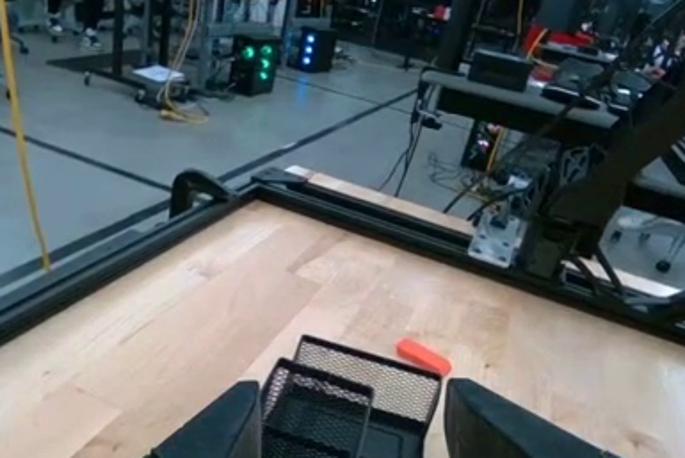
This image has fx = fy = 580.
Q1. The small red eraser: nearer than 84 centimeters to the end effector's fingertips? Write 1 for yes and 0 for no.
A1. 1

